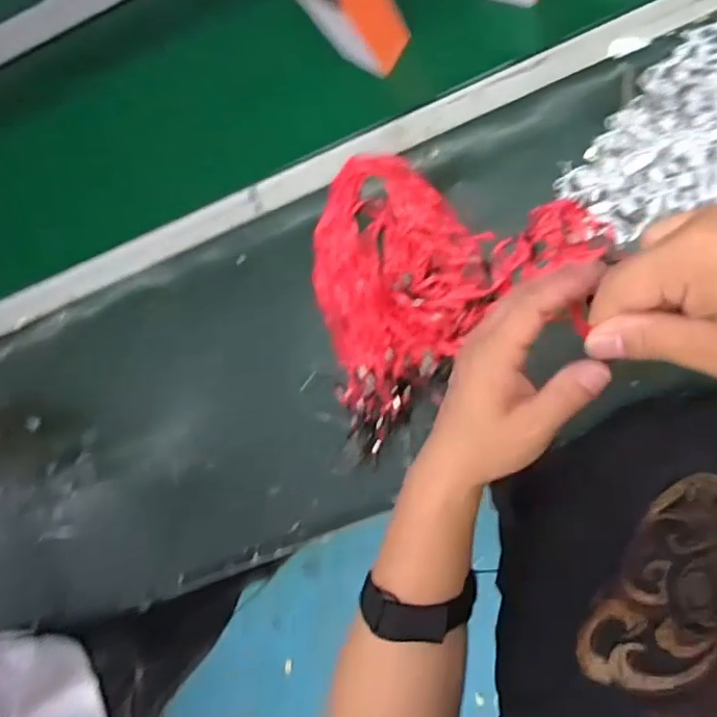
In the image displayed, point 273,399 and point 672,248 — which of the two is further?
point 273,399

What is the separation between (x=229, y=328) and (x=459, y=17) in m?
0.584

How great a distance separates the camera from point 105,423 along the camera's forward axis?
918 millimetres

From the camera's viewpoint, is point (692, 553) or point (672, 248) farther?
point (692, 553)

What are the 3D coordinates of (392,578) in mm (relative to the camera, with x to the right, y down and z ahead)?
(26, 137, 404)

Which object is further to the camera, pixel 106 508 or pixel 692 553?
pixel 106 508

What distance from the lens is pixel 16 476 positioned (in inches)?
36.41

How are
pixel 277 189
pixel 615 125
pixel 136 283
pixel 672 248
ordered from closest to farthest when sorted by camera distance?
pixel 672 248
pixel 615 125
pixel 277 189
pixel 136 283

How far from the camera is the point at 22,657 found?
850 mm

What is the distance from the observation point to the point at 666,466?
0.415 metres

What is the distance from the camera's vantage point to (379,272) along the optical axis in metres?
0.748

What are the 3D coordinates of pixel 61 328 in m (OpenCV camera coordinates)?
(-0.388, -0.049, 0.896)

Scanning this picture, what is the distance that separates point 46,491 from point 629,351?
2.829ft

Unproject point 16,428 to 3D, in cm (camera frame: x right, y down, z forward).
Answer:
(-44.4, 8.3, 91.7)

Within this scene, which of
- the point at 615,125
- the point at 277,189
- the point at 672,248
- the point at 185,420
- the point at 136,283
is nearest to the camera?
the point at 672,248

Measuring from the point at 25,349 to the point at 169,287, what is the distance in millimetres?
200

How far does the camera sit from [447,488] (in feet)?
1.237

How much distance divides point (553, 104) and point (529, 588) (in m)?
0.516

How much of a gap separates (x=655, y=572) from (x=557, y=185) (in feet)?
1.582

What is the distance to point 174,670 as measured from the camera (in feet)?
3.167

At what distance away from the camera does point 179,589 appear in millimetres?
888

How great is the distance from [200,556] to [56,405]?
0.939ft

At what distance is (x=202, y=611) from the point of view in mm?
1004
